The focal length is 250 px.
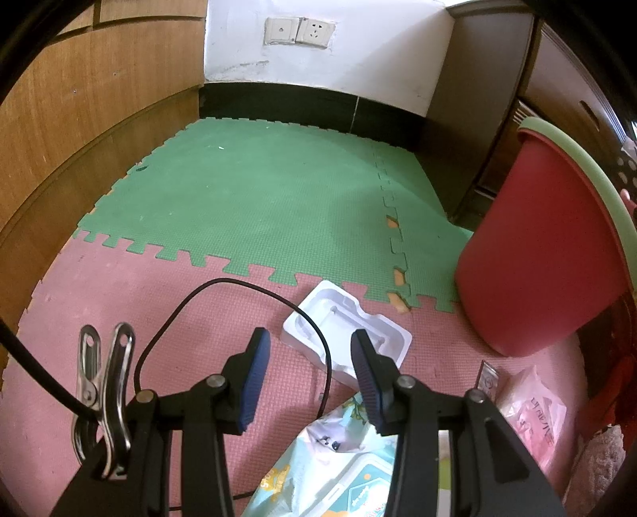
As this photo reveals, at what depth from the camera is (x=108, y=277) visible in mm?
244

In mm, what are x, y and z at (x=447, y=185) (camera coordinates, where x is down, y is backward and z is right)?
(-179, -433, 292)

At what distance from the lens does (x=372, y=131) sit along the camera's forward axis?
614 mm

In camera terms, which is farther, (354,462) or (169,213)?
(169,213)

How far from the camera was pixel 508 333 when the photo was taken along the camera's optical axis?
20.8 centimetres

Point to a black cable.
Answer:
[249,285]

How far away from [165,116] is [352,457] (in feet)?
2.368

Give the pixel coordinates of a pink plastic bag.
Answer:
(533, 409)

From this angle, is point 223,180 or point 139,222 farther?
point 223,180

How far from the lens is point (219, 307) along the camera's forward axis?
249mm

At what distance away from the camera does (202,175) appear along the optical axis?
0.397 metres

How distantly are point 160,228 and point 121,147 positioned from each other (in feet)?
0.822

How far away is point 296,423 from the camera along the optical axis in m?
0.188

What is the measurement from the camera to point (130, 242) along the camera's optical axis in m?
0.282

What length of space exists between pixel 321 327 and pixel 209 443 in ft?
0.634

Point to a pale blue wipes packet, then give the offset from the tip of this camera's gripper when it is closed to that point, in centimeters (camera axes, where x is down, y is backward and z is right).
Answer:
[342,469], offset (12.4, -1.6, 2.8)

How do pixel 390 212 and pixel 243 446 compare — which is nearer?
pixel 243 446

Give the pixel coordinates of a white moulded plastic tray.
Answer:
(346, 334)

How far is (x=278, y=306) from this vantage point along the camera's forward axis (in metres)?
0.260

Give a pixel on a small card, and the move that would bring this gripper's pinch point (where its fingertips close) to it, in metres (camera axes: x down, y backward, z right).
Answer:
(489, 382), offset (0.107, -0.093, 0.230)

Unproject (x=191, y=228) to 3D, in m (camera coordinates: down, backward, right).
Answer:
(-0.060, -0.313, -0.166)

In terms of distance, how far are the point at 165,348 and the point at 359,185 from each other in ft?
1.348
